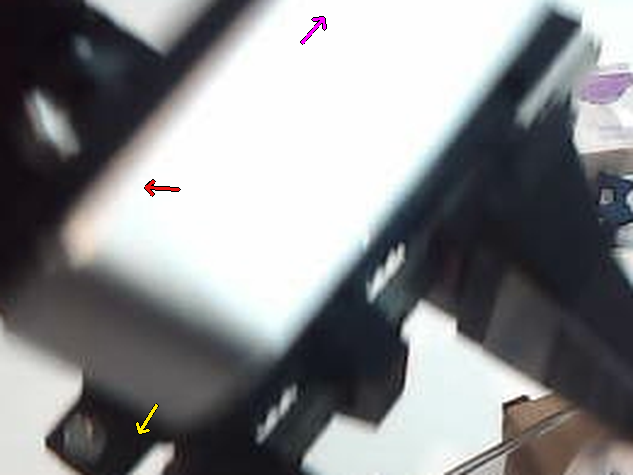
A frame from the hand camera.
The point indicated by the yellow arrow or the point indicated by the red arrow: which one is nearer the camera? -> The point indicated by the red arrow.
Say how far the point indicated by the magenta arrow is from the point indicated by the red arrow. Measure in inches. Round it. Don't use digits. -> One inch.
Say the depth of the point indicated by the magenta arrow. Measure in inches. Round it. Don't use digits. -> Four inches.
